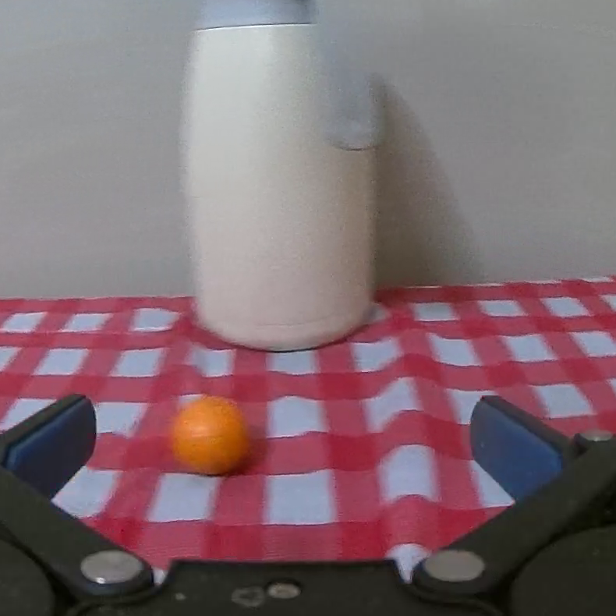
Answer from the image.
Query: width check, the small orange at (x=210, y=440) vs 70 mm: is it wider
(Y/N)
Result: N
Query: The small orange at (x=210, y=440) or the tall cream thermos jug: which one is farther away from the camera? Answer in a sentence.
Result: My answer is the tall cream thermos jug.
